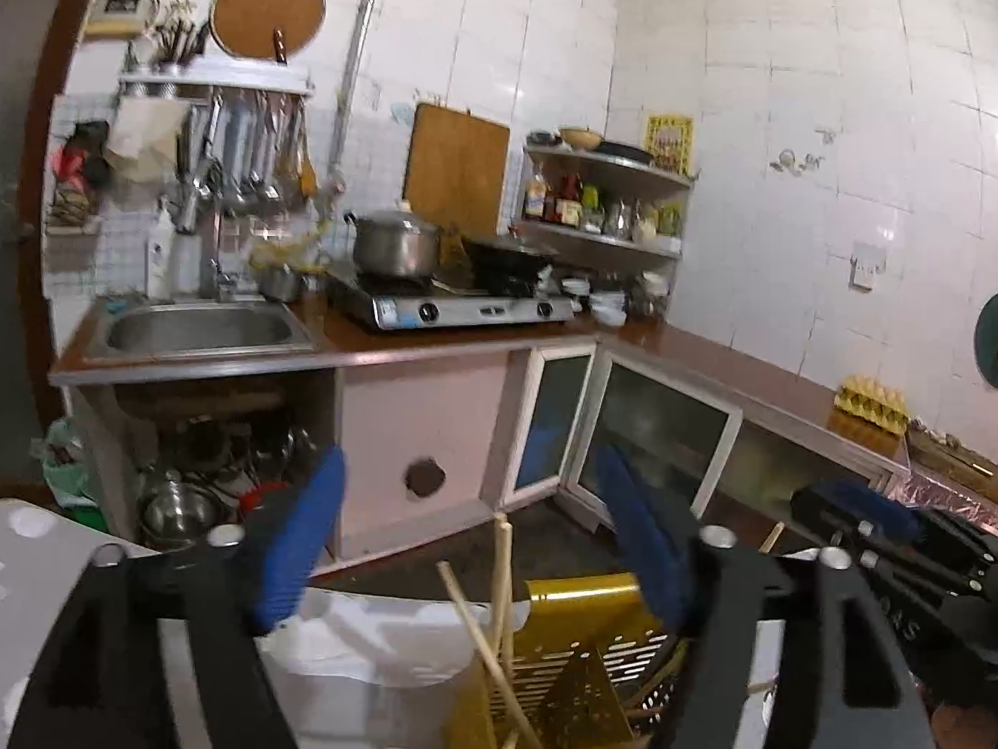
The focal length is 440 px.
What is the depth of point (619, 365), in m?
1.42
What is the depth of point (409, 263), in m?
1.16
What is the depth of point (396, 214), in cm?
114.2
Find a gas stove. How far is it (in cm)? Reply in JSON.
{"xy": [381, 303], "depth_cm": 101.8}
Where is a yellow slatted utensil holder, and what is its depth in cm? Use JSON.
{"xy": [586, 638], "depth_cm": 20.5}
